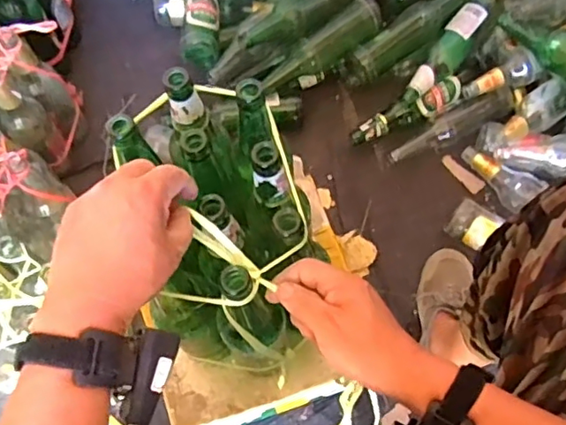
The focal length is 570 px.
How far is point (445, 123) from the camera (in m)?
1.044
